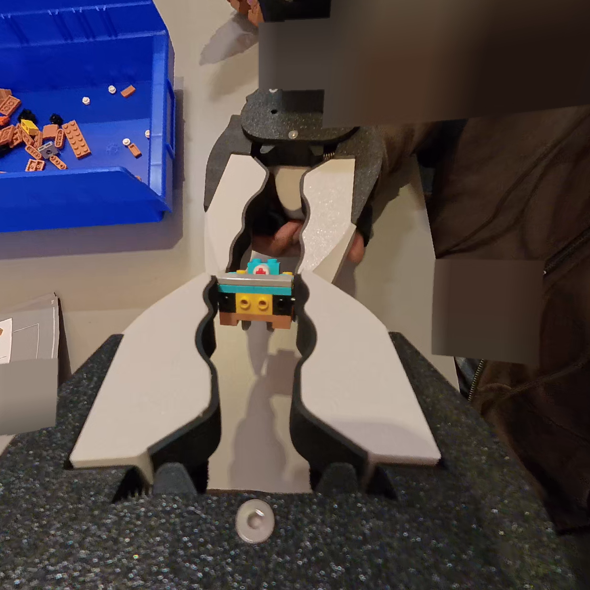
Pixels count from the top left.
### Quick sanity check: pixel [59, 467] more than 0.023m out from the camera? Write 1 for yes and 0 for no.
1

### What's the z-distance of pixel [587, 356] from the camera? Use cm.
26.1cm, roughly.

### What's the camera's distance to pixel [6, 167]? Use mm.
The depth is 325mm.

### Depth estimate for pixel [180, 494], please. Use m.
About 0.054m from the camera.

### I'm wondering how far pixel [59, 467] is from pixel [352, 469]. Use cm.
Best guess: 5.5cm.

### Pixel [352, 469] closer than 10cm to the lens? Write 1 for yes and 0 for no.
1

